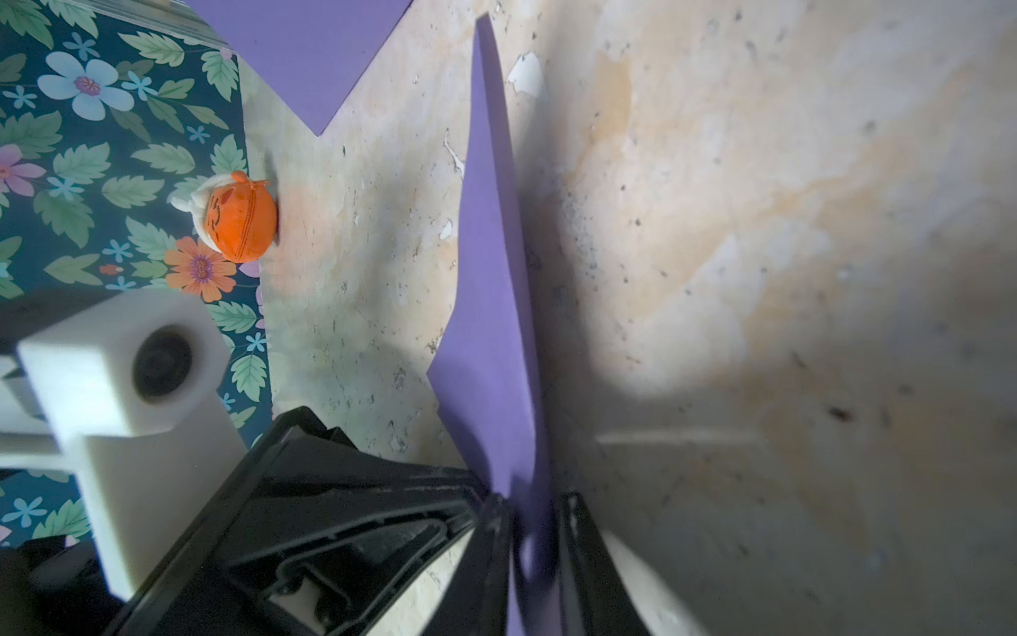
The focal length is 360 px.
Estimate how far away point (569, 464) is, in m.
0.107
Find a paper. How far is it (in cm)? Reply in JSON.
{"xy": [474, 409], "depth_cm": 11.9}
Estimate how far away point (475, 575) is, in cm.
6.7
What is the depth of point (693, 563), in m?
0.081
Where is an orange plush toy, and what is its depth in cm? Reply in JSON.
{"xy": [231, 206], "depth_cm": 38.2}
